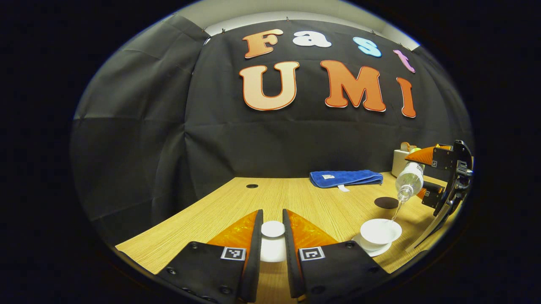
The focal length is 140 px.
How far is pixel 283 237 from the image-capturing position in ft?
0.317

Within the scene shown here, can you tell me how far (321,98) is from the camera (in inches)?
23.72

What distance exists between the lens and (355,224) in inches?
9.69

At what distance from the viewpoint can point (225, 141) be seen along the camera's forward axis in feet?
2.324

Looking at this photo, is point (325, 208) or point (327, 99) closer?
point (325, 208)

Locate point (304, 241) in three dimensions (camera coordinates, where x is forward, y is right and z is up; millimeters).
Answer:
(82, 26, -77)

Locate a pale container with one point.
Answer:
[400, 162]

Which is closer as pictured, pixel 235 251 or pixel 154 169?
pixel 235 251

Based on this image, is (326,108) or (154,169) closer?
(154,169)

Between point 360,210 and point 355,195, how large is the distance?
12.9 cm

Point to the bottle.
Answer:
(409, 182)

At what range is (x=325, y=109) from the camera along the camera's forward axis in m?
0.612

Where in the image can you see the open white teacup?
(380, 230)

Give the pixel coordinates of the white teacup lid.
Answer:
[273, 248]

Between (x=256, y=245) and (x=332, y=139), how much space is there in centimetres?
67.3

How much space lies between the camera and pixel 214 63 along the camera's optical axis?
60.3 cm

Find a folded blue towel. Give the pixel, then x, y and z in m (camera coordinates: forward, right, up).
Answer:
(345, 177), at (0.573, 0.367, -0.130)

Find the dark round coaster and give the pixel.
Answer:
(385, 203)

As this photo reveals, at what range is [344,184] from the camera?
543 millimetres

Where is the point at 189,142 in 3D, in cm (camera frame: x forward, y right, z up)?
(62.3, -42.9, 6.9)

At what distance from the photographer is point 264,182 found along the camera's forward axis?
2.239ft

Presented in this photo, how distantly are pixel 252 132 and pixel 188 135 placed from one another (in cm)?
34.6

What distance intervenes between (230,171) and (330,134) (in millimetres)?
598
